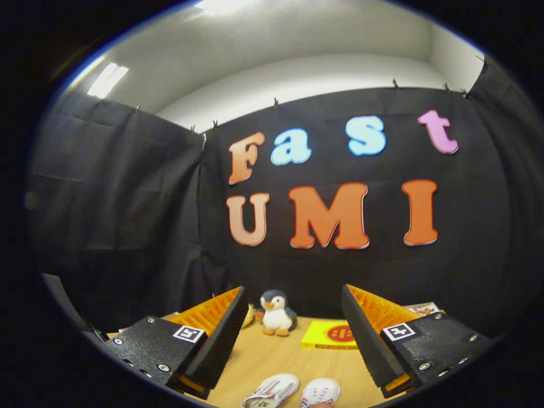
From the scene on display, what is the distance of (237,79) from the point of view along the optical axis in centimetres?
198.0

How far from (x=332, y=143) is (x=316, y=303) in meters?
0.952

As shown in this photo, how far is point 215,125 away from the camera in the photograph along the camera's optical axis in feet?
4.702

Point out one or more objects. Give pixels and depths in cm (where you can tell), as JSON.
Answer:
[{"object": "flat yellow box", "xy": [328, 335], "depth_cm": 45.4}, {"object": "printed card", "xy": [423, 309], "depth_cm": 38.7}, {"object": "wooden table", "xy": [271, 357]}, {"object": "toy penguin", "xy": [277, 312], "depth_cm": 60.5}]

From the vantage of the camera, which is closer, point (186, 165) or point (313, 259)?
point (313, 259)

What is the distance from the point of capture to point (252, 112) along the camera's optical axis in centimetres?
123.5

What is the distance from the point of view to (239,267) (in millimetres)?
1111

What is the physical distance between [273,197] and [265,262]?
0.414 meters

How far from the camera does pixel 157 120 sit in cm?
110.3

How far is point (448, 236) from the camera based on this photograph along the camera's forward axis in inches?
21.00

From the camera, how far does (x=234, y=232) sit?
1138 mm

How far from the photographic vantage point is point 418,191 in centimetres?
64.2

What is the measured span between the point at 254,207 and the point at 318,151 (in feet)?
1.629

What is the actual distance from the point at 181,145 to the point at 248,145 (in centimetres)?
59.3

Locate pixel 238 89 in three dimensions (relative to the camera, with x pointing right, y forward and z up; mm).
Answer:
(-480, 1906, 1666)

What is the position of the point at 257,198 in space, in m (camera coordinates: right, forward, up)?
(-0.083, 1.054, 0.039)

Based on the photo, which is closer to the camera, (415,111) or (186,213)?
(415,111)

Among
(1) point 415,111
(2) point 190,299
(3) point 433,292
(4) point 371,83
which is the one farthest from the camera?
(4) point 371,83
